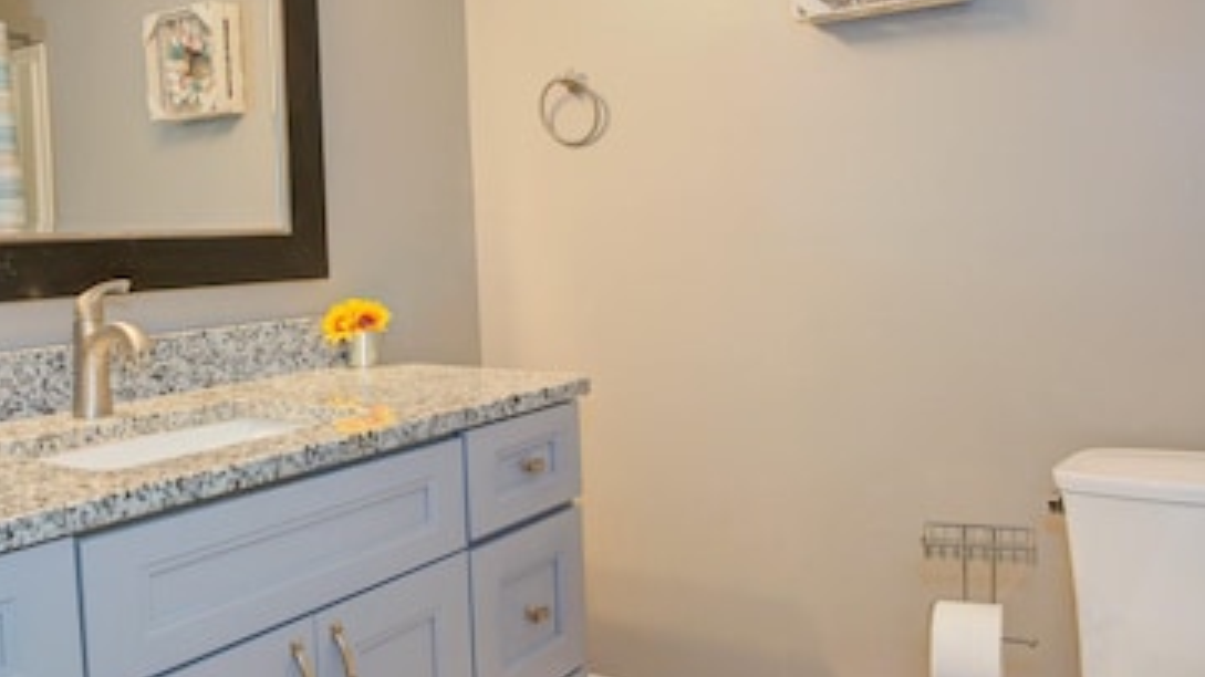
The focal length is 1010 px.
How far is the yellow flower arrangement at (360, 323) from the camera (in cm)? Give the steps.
Edge pixels: (320, 327), (390, 311)
Real span: about 14.2 cm
Apparent span = sqrt((390 - 320)^2 + (327 - 311)^2) = 72 px
Distance = focal length * real span / apparent span = 1010 * 14.2 / 72 = 199.2 cm
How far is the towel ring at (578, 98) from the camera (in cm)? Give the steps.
Edge pixels: (574, 73), (574, 150)
Real span: about 17.6 cm
Apparent span = 150 - 73 = 77 px
Distance = focal length * real span / apparent span = 1010 * 17.6 / 77 = 230.9 cm
